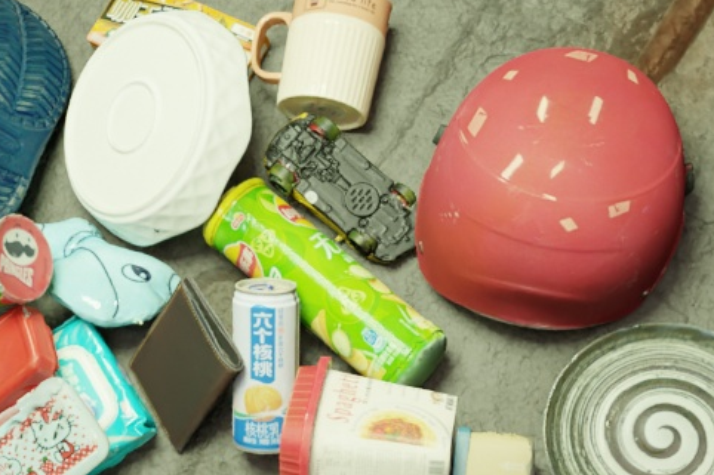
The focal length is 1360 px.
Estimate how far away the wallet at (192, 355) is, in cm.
111.7
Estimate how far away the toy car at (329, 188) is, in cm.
114.5
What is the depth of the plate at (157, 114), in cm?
115.8
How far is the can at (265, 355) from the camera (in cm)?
109.1
